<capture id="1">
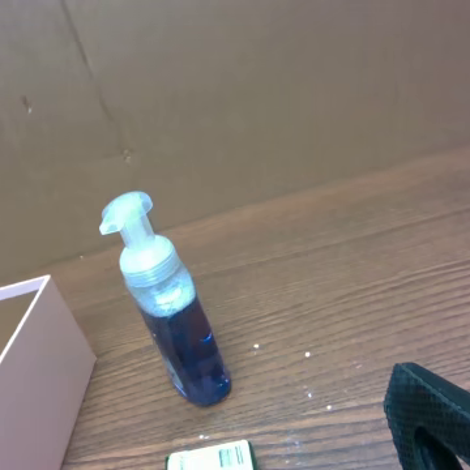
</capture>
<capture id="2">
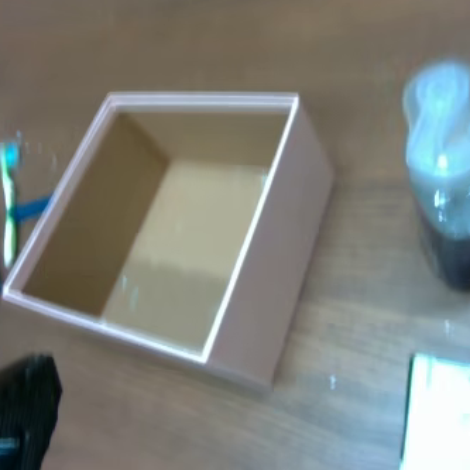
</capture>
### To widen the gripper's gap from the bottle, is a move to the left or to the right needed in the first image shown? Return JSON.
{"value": "right"}

